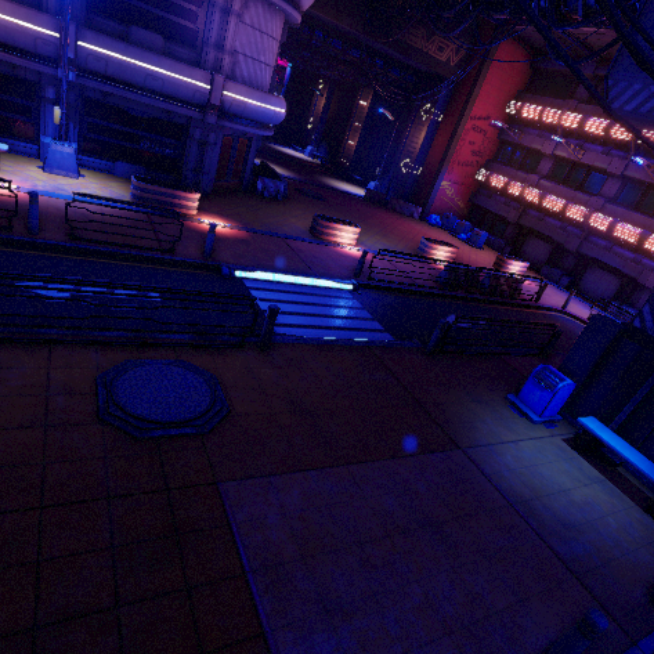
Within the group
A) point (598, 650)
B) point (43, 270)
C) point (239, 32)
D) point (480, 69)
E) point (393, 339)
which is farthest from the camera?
point (480, 69)

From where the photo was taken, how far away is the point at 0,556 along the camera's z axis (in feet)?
15.1

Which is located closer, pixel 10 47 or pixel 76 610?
pixel 76 610

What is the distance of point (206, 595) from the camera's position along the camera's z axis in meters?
4.85

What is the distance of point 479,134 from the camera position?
104 feet

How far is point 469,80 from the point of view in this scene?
99.3ft

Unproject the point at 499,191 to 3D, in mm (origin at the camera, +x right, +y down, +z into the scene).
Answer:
(12792, -9927, 32685)

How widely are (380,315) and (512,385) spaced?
14.7 ft

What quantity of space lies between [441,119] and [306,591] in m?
33.7

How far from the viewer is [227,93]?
57.4 feet

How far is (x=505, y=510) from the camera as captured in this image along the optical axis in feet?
24.9

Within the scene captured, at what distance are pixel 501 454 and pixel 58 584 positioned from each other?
788 cm

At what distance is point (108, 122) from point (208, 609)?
18083mm

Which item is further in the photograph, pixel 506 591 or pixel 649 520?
pixel 649 520

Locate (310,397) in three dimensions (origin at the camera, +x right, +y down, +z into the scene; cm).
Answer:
(-32, 142, 879)

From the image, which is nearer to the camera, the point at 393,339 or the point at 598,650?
the point at 598,650

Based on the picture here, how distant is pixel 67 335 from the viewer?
322 inches

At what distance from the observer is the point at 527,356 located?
582 inches

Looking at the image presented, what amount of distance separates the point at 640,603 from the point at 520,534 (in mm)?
1946

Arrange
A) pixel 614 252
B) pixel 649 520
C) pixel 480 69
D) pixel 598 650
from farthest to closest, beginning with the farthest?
pixel 480 69 > pixel 614 252 > pixel 649 520 > pixel 598 650

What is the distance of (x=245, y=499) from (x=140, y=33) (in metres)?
17.1

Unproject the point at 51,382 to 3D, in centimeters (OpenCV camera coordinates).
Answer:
(-430, 88, 700)

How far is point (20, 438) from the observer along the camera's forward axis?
5.92 m
